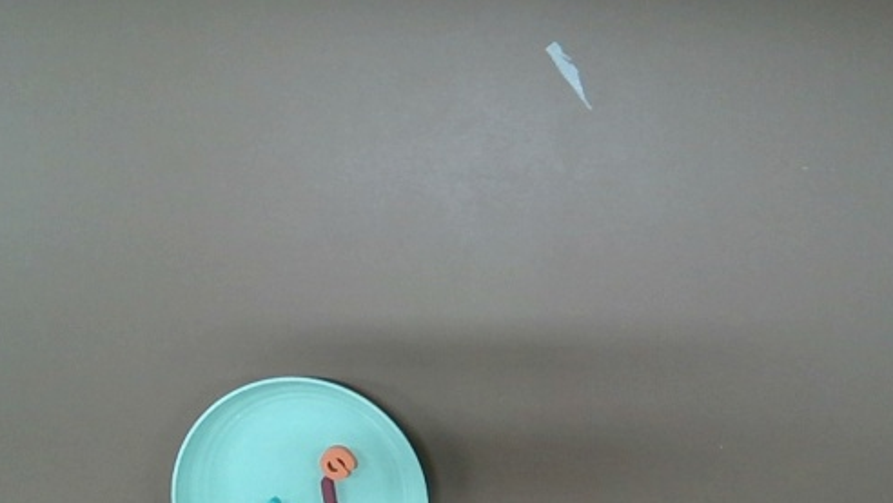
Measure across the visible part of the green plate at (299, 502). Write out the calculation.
True size ≈ 19.5 cm
Edges: (173, 502), (427, 502)
Size in the image = 427 − 173 = 254 px
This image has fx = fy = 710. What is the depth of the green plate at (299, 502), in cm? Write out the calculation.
Depth = focal length × true size / size in the image = 710 × 19.5 / 254 = 54.5 cm
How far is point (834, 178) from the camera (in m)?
0.500
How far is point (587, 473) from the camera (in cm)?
53.9
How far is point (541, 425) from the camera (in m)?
0.537
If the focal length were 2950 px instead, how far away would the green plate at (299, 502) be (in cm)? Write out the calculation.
Depth = focal length × true size / size in the image = 2950 × 19.5 / 254 = 226.5 cm
